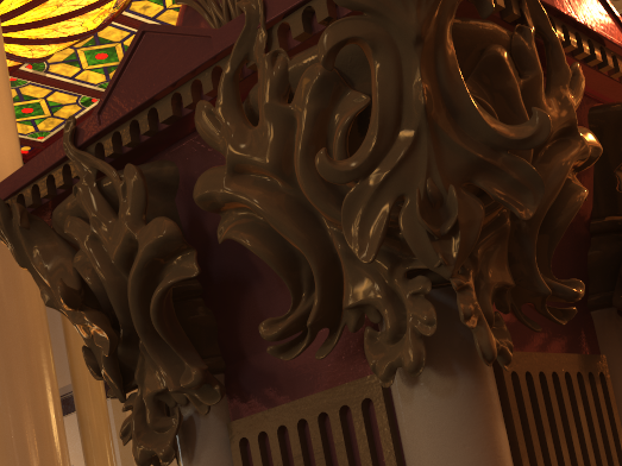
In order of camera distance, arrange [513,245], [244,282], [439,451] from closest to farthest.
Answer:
[439,451], [513,245], [244,282]

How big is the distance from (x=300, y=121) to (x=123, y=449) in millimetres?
15220

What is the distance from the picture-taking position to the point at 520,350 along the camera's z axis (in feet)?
2.49

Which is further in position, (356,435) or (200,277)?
(200,277)

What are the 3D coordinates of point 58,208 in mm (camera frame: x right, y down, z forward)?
(-196, -17, 830)

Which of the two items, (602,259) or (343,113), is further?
(602,259)

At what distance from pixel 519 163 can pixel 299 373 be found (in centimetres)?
23

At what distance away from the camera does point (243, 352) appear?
80 centimetres

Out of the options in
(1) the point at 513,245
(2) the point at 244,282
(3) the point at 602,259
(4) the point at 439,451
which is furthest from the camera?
(3) the point at 602,259

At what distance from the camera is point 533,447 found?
0.71 meters

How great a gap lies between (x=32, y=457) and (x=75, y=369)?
7.66m

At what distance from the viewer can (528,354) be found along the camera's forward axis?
2.46ft

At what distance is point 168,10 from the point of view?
9949 millimetres

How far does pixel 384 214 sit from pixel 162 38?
0.22 m

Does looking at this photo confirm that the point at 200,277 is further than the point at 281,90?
Yes

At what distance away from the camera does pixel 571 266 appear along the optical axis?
0.85m

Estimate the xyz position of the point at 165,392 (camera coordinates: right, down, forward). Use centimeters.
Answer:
(-11, 12, 80)

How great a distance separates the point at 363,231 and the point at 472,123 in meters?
0.09

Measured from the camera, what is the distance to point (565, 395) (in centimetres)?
77

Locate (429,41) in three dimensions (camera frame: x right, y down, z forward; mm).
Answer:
(68, -110, 633)

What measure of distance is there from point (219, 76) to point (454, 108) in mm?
174

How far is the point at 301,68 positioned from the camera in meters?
0.67

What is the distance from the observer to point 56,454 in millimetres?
4146
